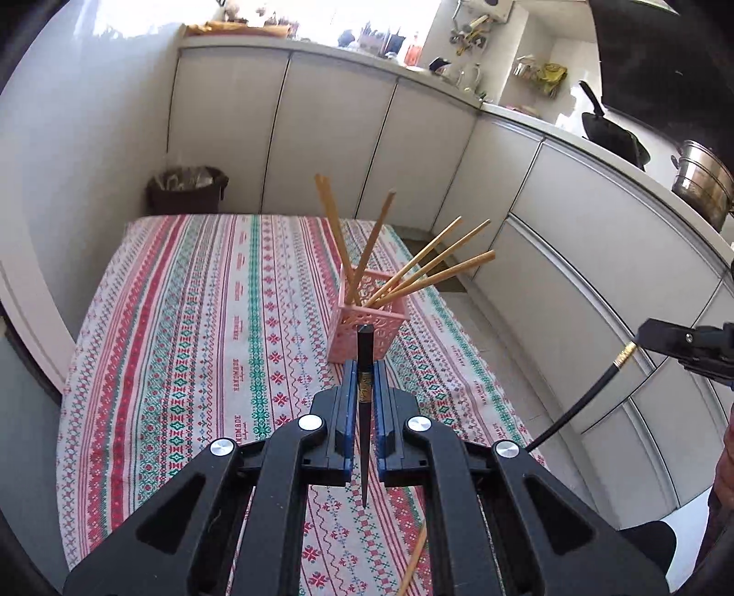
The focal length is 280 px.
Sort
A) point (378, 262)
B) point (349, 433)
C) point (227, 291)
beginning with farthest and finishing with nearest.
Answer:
1. point (378, 262)
2. point (227, 291)
3. point (349, 433)

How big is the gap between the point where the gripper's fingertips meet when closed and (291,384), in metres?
0.200

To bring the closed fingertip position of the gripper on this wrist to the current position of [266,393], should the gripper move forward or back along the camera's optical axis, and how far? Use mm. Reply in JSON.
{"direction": "forward", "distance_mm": 153}

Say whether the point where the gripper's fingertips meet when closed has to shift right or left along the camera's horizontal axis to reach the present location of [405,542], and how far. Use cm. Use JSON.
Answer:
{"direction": "right", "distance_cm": 3.6}

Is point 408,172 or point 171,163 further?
point 408,172

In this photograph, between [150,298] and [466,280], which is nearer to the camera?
[150,298]

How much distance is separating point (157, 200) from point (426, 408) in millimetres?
863

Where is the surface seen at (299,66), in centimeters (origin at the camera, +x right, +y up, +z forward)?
(-22.2, 77.5, 67.8)

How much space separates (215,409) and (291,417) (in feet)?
0.272

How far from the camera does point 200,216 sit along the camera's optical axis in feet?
1.604

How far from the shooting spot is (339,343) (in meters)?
0.318

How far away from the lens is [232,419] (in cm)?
24.7

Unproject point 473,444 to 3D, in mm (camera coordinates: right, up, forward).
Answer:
(32, -43, 73)

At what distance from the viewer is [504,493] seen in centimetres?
5.1

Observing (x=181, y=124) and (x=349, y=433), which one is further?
(x=181, y=124)

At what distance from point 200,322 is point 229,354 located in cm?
6.5

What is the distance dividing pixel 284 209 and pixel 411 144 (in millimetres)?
572

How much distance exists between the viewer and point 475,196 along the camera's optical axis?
104.5 cm

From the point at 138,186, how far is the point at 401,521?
3.068 ft

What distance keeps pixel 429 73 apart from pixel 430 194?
582 mm

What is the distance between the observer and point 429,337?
0.424 metres

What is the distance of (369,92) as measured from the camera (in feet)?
2.670

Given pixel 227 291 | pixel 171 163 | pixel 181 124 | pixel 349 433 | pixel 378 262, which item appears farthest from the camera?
pixel 171 163

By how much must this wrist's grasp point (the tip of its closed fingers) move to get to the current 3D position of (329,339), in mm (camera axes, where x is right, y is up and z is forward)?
(-45, -14, 212)

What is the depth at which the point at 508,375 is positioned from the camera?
0.850 m

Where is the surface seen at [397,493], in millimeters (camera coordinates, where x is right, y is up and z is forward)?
(30, -192, 233)

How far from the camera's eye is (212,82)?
0.615 m
